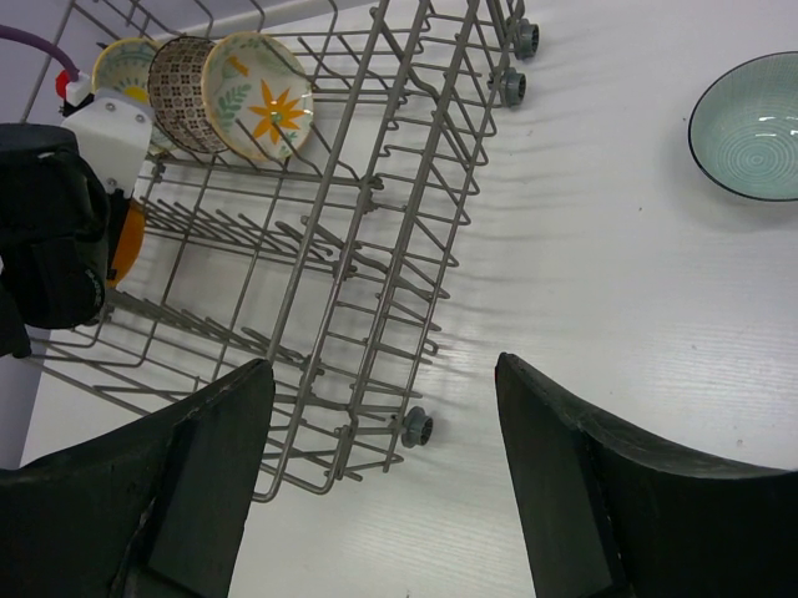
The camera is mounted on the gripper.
Give me the fingertip distance to the teal bowl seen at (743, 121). Round it.
Roughly 38 cm.
